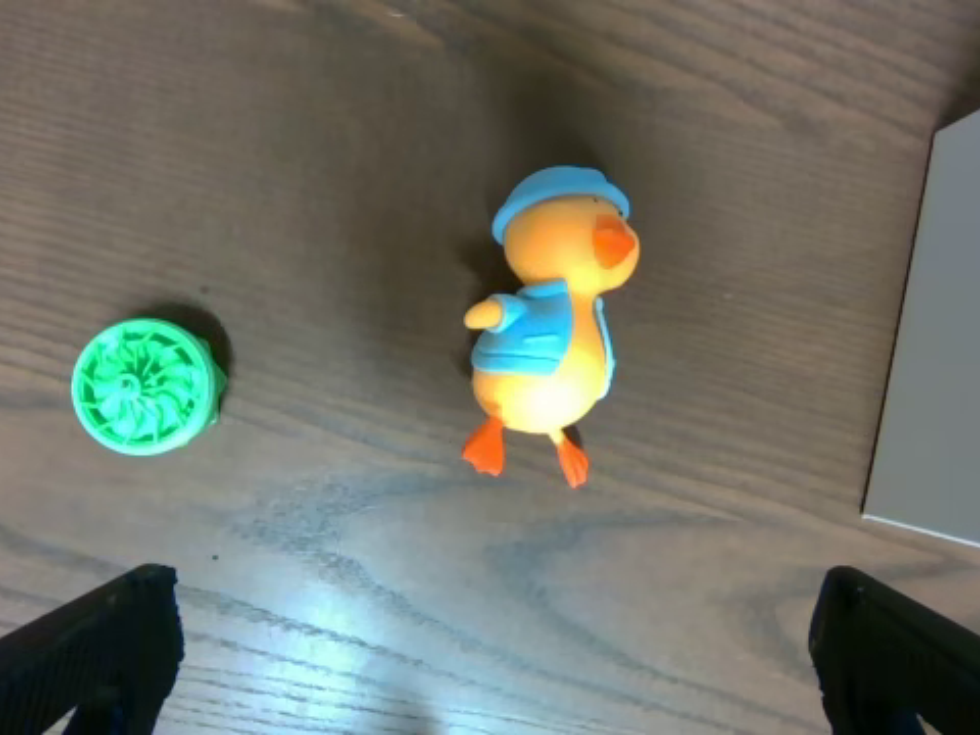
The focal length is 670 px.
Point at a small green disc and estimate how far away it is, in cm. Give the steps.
Position in the image: (148, 376)
Edge pixels: (83, 421), (207, 351)
Apparent span = √((207 - 83)² + (421 - 351)²) = 142 px
Physical span ≈ 5.3 cm
Distance = focal length · physical span / apparent span = 670 · 5.3 / 142 = 25.0 cm
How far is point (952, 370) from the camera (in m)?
0.266
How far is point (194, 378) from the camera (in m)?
0.253
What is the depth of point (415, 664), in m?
0.278
